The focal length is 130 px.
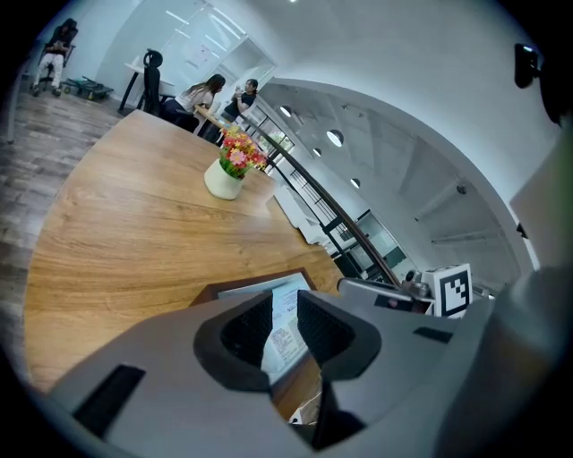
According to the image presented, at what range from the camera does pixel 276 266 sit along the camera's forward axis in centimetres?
36.5

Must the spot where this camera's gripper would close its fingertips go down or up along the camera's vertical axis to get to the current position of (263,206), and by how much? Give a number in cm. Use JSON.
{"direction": "up", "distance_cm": 14.3}

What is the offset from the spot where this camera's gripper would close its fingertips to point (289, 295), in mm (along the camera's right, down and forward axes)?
(-4, 51, 83)

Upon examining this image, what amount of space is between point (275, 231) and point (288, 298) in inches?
12.71

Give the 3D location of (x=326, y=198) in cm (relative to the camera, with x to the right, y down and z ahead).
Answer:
(36.1, -26.7, 120.1)

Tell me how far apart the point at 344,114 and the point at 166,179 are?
4.605m

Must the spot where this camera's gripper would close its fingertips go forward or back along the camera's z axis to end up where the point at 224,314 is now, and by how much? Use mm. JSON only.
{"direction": "back", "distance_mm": 45}

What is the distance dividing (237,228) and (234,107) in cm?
234.6

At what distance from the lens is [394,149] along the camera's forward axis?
2.763 m

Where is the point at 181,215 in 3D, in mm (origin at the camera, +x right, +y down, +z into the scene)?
(-220, -25, 240)

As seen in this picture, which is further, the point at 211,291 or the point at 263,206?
the point at 263,206

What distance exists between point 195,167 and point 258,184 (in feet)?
1.169

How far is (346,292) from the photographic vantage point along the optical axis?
0.165 meters

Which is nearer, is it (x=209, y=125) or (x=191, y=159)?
(x=191, y=159)

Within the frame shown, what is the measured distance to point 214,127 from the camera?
1669mm

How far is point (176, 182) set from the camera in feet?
0.917

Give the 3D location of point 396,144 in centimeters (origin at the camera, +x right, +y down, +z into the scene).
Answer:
(278.5, -211.8, 257.6)

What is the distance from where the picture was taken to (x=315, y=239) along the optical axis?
64.2 centimetres

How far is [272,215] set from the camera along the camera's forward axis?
574mm

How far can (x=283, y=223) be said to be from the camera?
59.8 centimetres

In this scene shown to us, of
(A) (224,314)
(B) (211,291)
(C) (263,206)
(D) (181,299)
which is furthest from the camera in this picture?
(C) (263,206)

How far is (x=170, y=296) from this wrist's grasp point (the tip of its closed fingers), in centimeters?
17.9

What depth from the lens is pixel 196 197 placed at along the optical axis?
305 millimetres

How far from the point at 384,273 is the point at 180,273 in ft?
3.918

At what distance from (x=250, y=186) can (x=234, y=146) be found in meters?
0.316

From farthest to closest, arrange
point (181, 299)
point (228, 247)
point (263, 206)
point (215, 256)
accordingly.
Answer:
point (263, 206)
point (228, 247)
point (215, 256)
point (181, 299)

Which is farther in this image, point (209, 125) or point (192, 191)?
point (209, 125)
